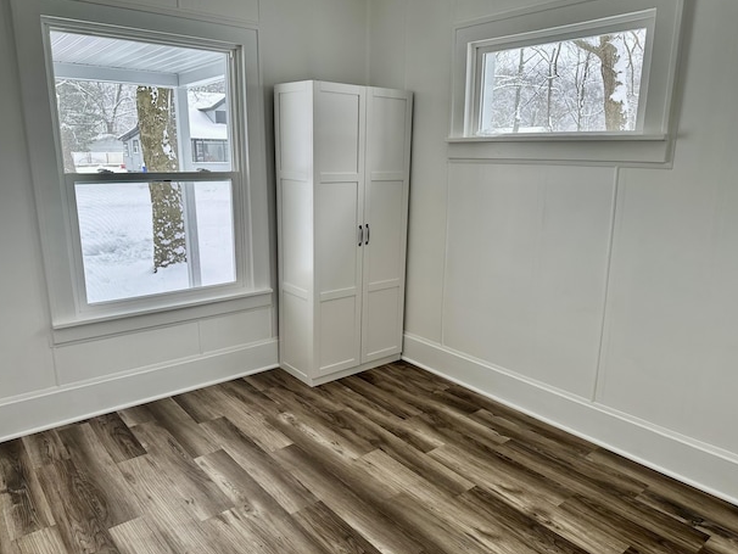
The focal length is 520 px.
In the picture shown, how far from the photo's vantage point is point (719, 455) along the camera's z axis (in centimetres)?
237

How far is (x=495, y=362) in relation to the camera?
3.29 meters

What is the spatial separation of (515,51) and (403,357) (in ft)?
7.18

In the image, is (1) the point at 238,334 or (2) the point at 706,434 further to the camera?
(1) the point at 238,334

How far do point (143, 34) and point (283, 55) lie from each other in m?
0.86

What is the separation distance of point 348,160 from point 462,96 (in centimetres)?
80

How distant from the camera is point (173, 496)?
2329 millimetres

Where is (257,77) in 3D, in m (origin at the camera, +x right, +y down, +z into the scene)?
(-0.70, -1.26, 3.28)

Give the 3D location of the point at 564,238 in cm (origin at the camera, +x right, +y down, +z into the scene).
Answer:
(106, -21, 282)

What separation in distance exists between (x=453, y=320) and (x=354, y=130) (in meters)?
1.41

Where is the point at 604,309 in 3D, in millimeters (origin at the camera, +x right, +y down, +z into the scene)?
(1227, 171, 2701)

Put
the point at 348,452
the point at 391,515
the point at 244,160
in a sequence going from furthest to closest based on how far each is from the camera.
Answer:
the point at 244,160 → the point at 348,452 → the point at 391,515

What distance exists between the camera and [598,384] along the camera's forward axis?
109 inches

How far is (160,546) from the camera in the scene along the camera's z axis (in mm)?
2032

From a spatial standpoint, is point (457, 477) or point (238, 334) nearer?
point (457, 477)

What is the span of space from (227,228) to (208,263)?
0.26m

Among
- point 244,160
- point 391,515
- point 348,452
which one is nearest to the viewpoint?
point 391,515

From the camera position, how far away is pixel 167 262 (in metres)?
3.19

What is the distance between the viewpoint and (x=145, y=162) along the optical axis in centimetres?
301

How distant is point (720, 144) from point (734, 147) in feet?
0.19

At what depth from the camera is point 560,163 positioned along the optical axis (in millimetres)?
2775

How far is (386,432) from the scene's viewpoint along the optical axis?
2.90m
